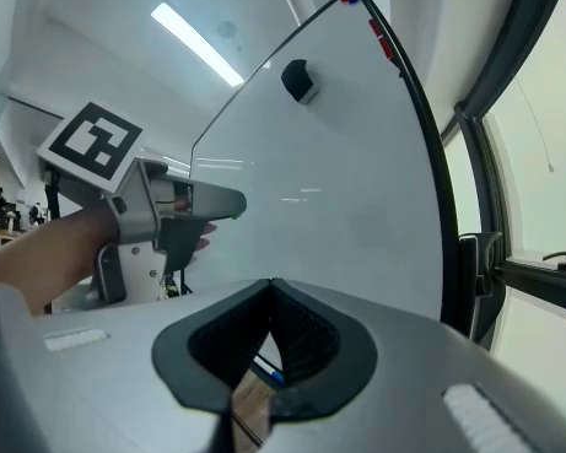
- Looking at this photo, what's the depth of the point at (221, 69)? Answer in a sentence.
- In camera coordinates, the point at (221, 69) has a depth of 142.2cm.
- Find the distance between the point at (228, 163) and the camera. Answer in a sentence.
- The point at (228, 163) is at a depth of 60.0cm.
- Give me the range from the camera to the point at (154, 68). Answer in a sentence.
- The point at (154, 68) is at a depth of 171.4cm.
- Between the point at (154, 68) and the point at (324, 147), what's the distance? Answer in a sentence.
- The straight-line distance between the point at (154, 68) and the point at (324, 147) is 321.2cm.
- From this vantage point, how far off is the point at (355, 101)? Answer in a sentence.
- From where the picture was taken, the point at (355, 101) is about 25.7cm away.
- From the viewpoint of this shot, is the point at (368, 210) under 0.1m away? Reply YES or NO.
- NO
